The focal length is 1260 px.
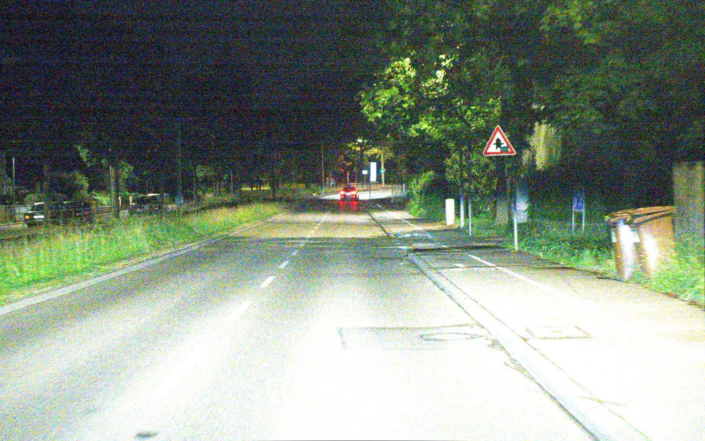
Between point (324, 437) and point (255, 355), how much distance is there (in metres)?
4.29

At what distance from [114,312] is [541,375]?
7.97 m

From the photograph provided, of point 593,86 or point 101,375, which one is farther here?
point 593,86

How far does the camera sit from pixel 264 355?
487 inches

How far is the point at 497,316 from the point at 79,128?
5389 centimetres

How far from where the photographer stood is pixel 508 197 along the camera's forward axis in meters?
46.2

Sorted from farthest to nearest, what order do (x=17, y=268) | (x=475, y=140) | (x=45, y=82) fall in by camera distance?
(x=45, y=82)
(x=475, y=140)
(x=17, y=268)

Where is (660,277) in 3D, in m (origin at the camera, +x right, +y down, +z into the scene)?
(4.52, 0.89, 18.35)

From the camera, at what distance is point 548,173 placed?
4805 cm

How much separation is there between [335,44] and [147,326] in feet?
104

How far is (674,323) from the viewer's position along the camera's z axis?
1388 cm

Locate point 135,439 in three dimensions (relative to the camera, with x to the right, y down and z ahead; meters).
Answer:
(-1.37, 1.41, 8.01)

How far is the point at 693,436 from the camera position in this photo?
7384 mm

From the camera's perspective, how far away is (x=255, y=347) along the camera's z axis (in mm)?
13108

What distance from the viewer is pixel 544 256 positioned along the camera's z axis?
29.3m

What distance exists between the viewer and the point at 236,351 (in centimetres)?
1271

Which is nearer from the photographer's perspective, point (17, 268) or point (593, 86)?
point (17, 268)

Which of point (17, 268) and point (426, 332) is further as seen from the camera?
point (17, 268)

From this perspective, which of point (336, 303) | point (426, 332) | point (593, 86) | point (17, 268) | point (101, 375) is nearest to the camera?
point (101, 375)

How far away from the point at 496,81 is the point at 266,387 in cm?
1724

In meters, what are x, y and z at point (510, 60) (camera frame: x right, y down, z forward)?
(3.34, -3.22, 26.12)

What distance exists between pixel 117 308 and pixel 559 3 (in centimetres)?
1054

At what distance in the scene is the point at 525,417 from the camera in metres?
8.87
